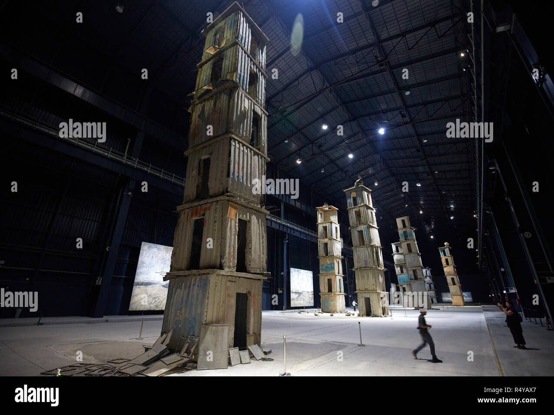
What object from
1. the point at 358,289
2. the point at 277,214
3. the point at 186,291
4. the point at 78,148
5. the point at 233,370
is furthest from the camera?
the point at 277,214

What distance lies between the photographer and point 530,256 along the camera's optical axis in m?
11.9

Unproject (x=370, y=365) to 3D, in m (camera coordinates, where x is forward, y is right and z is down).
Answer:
(5.79, 2.33, 3.94)

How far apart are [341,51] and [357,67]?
7.51 feet

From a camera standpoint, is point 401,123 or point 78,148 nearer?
point 78,148

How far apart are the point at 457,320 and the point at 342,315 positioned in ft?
37.3

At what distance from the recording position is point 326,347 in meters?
8.11

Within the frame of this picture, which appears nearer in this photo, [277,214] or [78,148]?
[78,148]

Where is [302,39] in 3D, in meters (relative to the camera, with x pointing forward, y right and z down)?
(20.19, 2.17, -14.57)

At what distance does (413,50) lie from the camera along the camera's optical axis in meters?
19.6

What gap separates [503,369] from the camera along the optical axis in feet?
17.9

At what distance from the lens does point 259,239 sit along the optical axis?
876cm

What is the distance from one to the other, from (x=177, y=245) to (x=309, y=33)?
67.7 feet

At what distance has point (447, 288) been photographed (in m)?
58.1

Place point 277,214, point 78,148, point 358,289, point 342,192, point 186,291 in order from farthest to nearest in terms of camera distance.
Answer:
1. point 342,192
2. point 277,214
3. point 358,289
4. point 78,148
5. point 186,291

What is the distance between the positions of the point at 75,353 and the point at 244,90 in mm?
10881

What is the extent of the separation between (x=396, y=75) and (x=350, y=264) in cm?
3913

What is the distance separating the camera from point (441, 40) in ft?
61.3

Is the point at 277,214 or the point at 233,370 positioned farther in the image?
the point at 277,214

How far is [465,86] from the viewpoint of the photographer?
2141 centimetres

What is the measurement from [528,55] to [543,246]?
9.41 metres

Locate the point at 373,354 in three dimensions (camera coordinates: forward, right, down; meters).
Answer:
(6.99, 2.90, 4.43)
